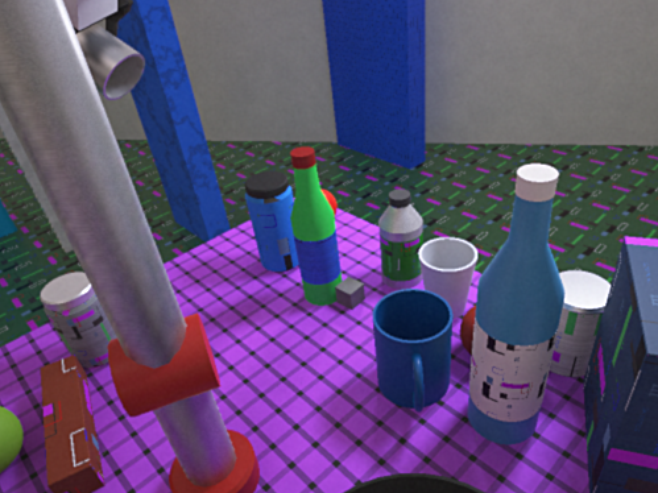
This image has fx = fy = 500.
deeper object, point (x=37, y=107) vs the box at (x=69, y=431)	The box at (x=69, y=431)
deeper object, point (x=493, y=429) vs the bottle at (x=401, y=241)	The bottle at (x=401, y=241)
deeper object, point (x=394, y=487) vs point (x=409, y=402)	Point (x=409, y=402)
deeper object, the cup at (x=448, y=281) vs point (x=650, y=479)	The cup at (x=448, y=281)
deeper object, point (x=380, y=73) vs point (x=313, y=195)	Point (x=380, y=73)
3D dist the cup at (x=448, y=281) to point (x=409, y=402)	6.5 inches
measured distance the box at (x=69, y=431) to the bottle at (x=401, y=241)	18.3 inches
